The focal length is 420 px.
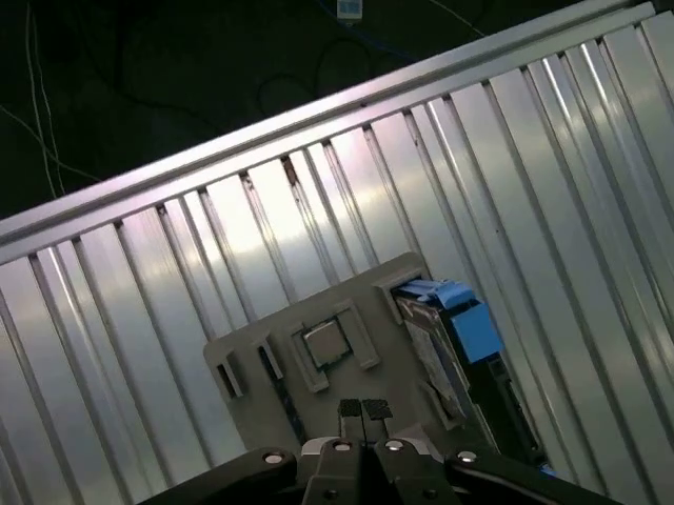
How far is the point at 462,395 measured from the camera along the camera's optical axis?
241 mm

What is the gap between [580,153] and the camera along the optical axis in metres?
0.391

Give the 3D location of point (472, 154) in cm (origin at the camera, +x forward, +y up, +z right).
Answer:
(38.7, 9.6, 12.8)

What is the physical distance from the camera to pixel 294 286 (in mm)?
374

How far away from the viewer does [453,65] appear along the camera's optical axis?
1.256 feet

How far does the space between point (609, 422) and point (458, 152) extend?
0.940ft

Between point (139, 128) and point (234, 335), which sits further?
point (139, 128)

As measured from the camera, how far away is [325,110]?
0.378 meters

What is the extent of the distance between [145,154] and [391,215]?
3.470 ft

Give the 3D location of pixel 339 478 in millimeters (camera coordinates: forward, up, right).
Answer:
(95, -51, 1)

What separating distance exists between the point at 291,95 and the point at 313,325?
1026mm

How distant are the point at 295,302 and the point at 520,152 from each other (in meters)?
0.250

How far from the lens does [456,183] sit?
38.4 centimetres

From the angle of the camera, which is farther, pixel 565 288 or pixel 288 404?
pixel 565 288

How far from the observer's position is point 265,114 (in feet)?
4.023

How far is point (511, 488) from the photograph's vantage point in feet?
0.314

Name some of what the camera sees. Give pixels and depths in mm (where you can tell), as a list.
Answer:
- small square chip [322,342]: 356 mm
- blue rail [472,324]: 218 mm
- disk [435,352]
